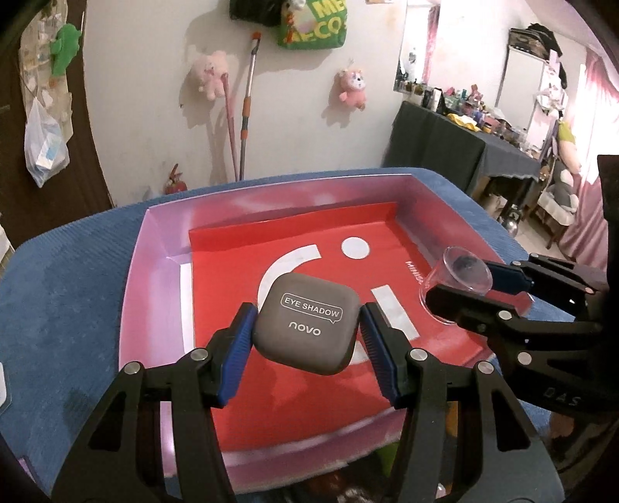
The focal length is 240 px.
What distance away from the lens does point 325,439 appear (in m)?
0.13

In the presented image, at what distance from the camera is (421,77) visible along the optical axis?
1.17 m

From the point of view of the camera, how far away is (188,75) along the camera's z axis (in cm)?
81.2

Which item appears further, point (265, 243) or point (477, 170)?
point (477, 170)

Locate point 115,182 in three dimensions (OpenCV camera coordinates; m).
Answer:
(-1.098, -0.372, 1.006)

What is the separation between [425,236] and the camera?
0.28 metres

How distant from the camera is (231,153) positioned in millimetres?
1202

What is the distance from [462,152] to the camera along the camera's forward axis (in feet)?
3.17

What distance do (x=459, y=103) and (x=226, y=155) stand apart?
1.64m

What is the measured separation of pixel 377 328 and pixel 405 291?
15.6 cm

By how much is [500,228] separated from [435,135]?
1024 mm

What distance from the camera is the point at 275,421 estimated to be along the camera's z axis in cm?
13.7

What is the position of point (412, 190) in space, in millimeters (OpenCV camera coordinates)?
(138, -74, 285)

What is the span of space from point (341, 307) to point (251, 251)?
0.17 m

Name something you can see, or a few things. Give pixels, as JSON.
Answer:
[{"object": "blue-covered counter", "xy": [58, 290]}]

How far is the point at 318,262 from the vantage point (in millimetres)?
254

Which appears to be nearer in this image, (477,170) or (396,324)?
(396,324)

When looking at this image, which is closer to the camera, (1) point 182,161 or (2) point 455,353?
(2) point 455,353
